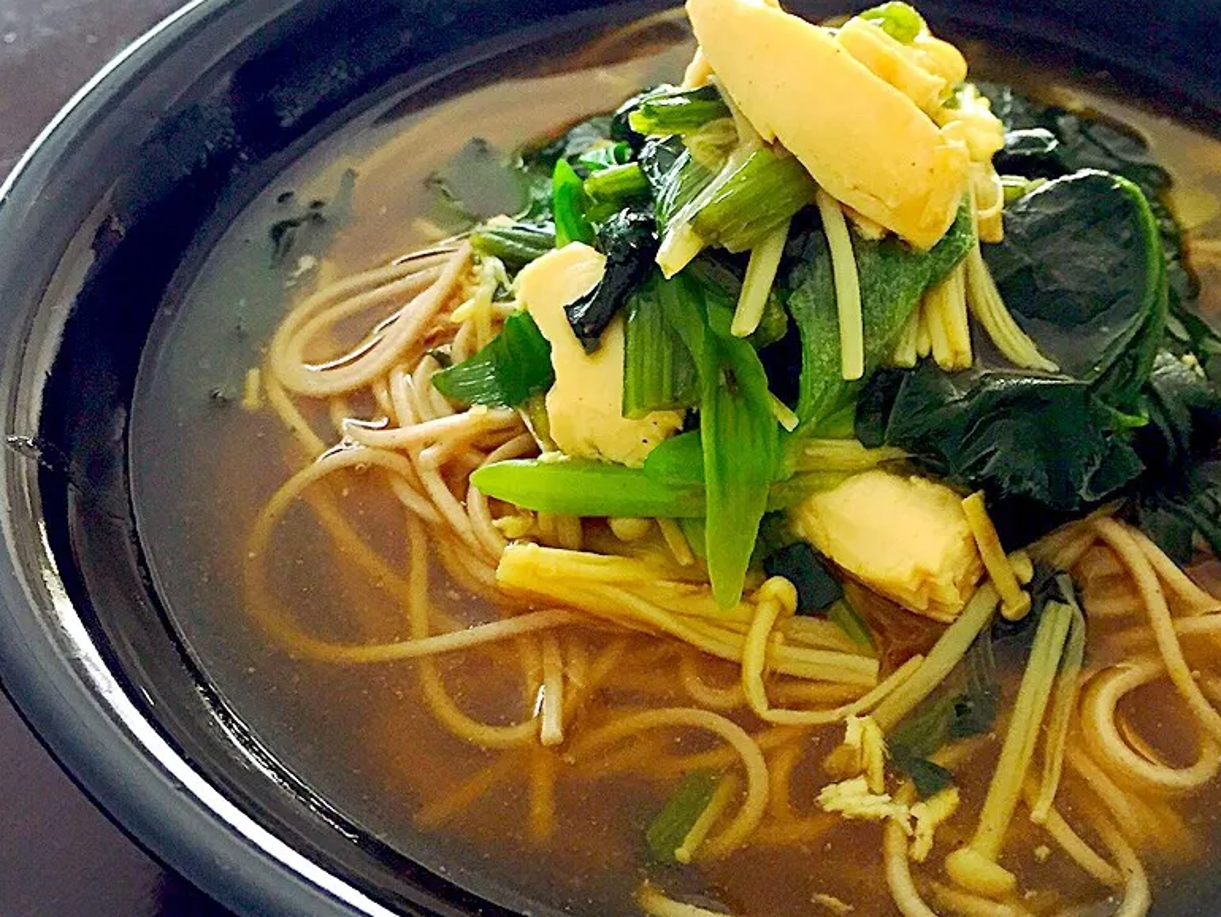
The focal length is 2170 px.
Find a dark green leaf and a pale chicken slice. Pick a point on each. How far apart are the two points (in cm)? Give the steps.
Dark green leaf: pixel (1002, 432), depth ≈ 29.2 cm
Pale chicken slice: pixel (826, 107), depth ≈ 27.9 cm
Difference across the image ≈ 4.9 cm
Depth difference = 29.2 - 27.9 = 1.3 cm
Total distance = √(difference across the image² + depth difference²) = √(4.9² + 1.3²) = 5.1 cm
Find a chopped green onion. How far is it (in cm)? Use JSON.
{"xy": [727, 432], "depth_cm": 29.0}
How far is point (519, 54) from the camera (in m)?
0.368
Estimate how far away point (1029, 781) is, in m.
0.284
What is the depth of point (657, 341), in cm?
29.4
